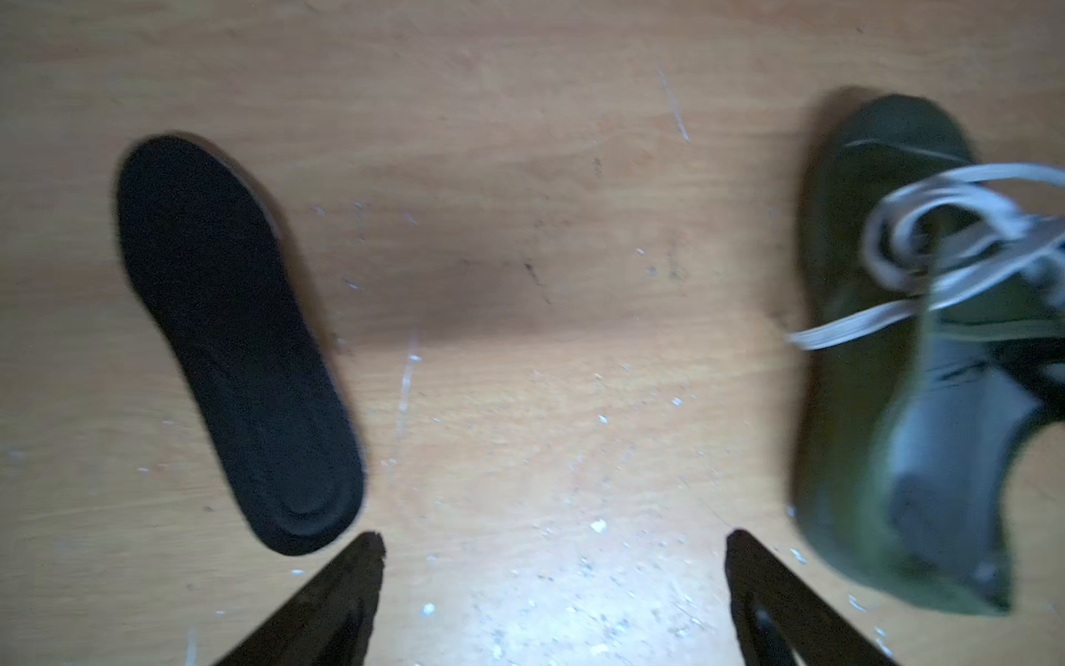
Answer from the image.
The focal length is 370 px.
Estimate the distance from the camera to the black insole.
a: 4.8 cm
b: 2.3 cm
c: 9.9 cm
d: 20.6 cm
d: 20.6 cm

The black insole, length end to end?
a: 36.5 cm
b: 23.8 cm
b: 23.8 cm

